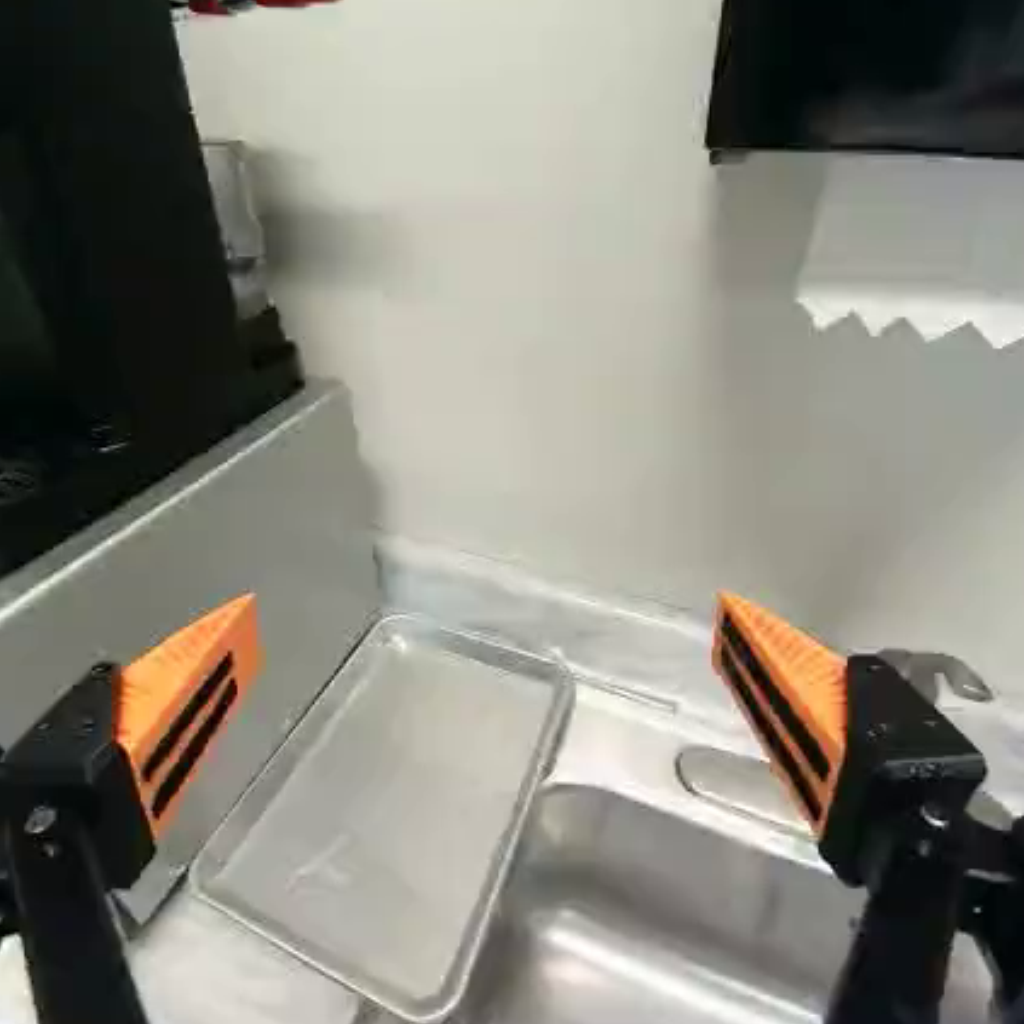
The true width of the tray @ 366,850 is 9 inches.
